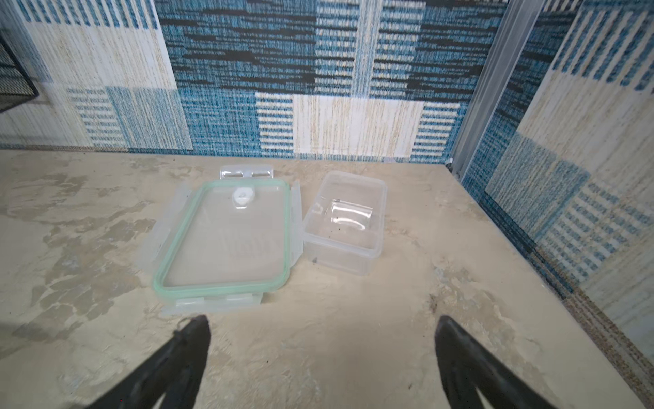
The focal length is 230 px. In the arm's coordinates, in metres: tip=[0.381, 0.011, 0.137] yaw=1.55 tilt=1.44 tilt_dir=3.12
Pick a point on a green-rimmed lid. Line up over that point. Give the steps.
Green-rimmed lid: at (227, 240)
Going straight down, the gripper lands: below the picture
Gap right in the picture ~ -0.121 m
Gap up in the picture ~ 0.167 m
Picture right, in the arm's axes = (cos(yaw), sin(yaw)) = (cos(1.55), sin(1.55)) = (0.021, 1.000)
Picture up, in the arm's axes = (-sin(yaw), cos(yaw)) = (-1.000, 0.021)
Move = gap right * picture right + gap up * picture up = -0.121 * (0.021, 1.000) + 0.167 * (-1.000, 0.021) = (-0.170, -0.117) m
Goal = tip + move = (0.381, 0.011) + (-0.170, -0.117) = (0.211, -0.106) m
Distance to move = sqrt((-0.170)**2 + (-0.117)**2) = 0.206 m
Lined up before moving (within 0.02 m)? 0.206 >= 0.02, so no
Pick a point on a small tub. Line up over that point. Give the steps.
Small tub: at (344, 222)
Going straight down, the gripper lands: below the picture
Gap right in the picture ~ 0.032 m
Gap up in the picture ~ 0.209 m
Picture right, in the arm's axes = (cos(yaw), sin(yaw)) = (cos(1.55), sin(1.55)) = (0.021, 1.000)
Picture up, in the arm's axes = (-sin(yaw), cos(yaw)) = (-1.000, 0.021)
Move = gap right * picture right + gap up * picture up = 0.032 * (0.021, 1.000) + 0.209 * (-1.000, 0.021) = (-0.208, 0.036) m
Goal = tip + move = (0.381, 0.011) + (-0.208, 0.036) = (0.173, 0.047) m
Distance to move = sqrt((-0.208)**2 + 0.036**2) = 0.211 m
Lined up before moving (within 0.02 m)? 0.211 >= 0.02, so no
